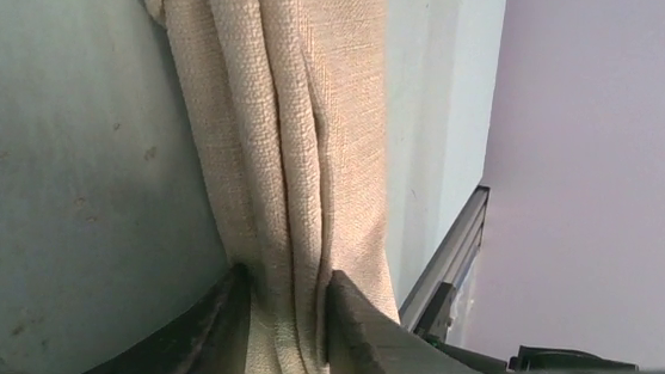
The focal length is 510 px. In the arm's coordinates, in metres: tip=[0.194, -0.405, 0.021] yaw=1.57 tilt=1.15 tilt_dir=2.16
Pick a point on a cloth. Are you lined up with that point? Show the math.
Cloth: pixel (264, 0)
Going straight down, the gripper lands at: (243, 273)
Gap right in the image ≈ -0.017 m (measured parallel to the ground, though from here the point appears right of the landing spot)
Gap up in the image ≈ 0.074 m
Image right, in the arm's axes = (cos(yaw), sin(yaw)) = (cos(1.57), sin(1.57)) = (0.001, 1.000)
Image up, in the arm's axes = (-sin(yaw), cos(yaw)) = (-1.000, 0.001)
Move = gap right × image right + gap up × image up = -0.017 × (0.001, 1.000) + 0.074 × (-1.000, 0.001) = (-0.074, -0.017) m
New position = tip + move = (0.194, -0.405) + (-0.074, -0.017) = (0.120, -0.422) m
Length of the move = √((-0.074)² + (-0.017)²) = 0.076 m
Lined up (within 0.02 m)? 0.076 ≥ 0.02, so no
